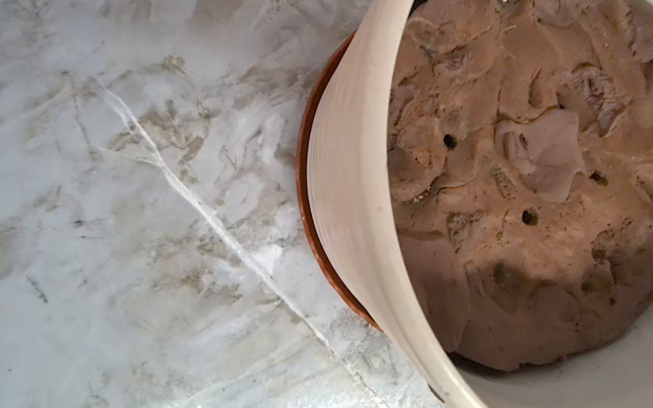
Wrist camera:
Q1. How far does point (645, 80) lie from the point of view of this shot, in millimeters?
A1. 199 millimeters

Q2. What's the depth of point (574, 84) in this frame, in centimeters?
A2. 19 centimeters

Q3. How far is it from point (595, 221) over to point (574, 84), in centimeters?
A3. 6 centimeters

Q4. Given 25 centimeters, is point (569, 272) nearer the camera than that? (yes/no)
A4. yes

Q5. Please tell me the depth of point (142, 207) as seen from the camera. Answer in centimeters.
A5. 27 centimeters

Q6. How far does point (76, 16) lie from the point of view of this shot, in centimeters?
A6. 26 centimeters

